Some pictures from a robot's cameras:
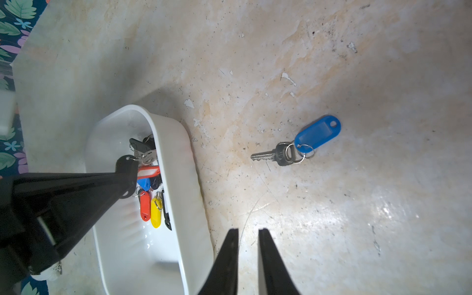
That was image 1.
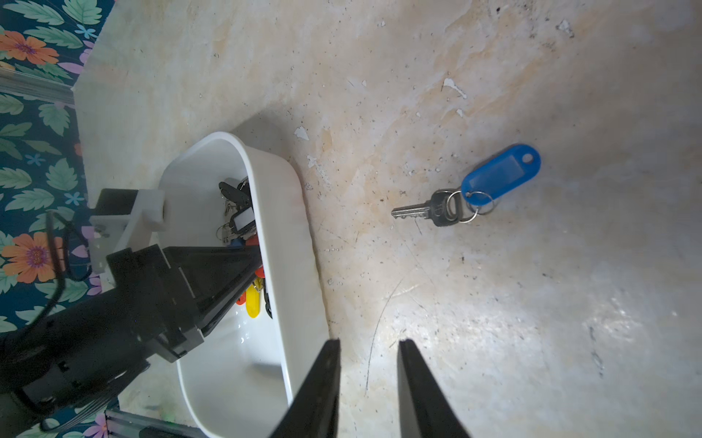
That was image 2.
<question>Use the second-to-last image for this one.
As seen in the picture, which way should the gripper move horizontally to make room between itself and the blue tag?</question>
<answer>left</answer>
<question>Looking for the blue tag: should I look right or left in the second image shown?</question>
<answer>right</answer>
